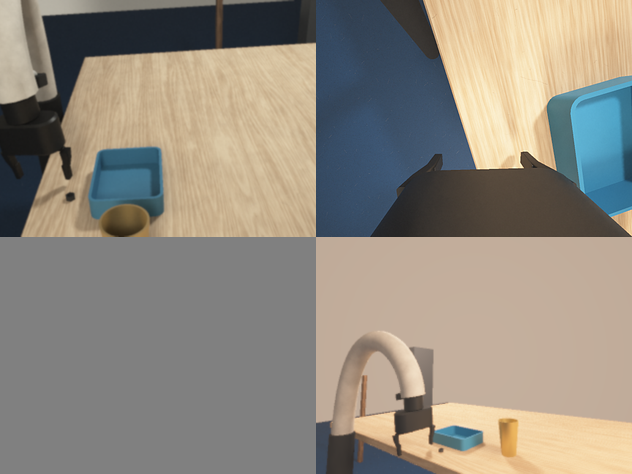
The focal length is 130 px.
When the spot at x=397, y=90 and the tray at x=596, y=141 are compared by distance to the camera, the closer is the tray at x=596, y=141.
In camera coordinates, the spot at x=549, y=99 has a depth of 0.17 meters.
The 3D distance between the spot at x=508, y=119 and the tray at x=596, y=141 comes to 0.13 meters.
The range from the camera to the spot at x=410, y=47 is 0.77 meters.
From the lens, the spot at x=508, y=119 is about 0.17 meters away.
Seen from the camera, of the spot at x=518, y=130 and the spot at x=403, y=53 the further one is the spot at x=403, y=53.
